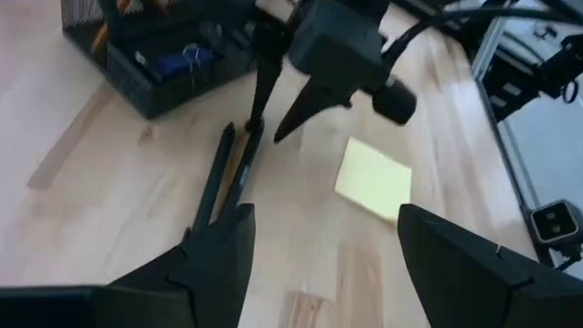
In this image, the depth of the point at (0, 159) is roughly 21 centimetres.
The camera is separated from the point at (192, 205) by 25 centimetres.
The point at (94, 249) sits 21 centimetres from the camera.
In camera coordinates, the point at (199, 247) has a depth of 7 centimetres.
